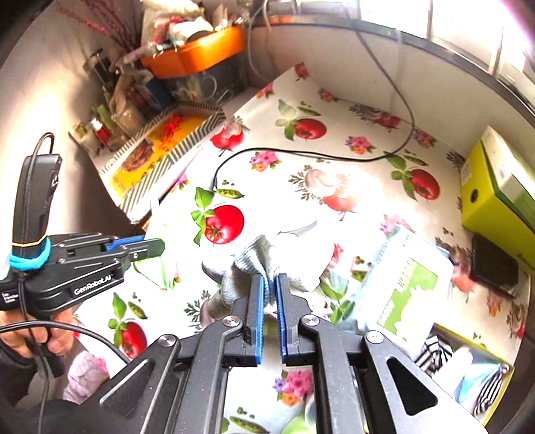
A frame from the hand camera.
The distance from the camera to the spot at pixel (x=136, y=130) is 50.5 cm.
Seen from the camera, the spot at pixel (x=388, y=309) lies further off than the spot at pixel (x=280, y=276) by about 4.4 cm.
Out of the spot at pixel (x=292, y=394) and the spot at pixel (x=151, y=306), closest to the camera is the spot at pixel (x=292, y=394).
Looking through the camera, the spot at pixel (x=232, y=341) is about 6.9 cm away.
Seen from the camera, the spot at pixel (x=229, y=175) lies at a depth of 35.6 cm.
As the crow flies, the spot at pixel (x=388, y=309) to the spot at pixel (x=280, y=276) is 12.8 cm.
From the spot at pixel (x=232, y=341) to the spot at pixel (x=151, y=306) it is 27.3 cm.
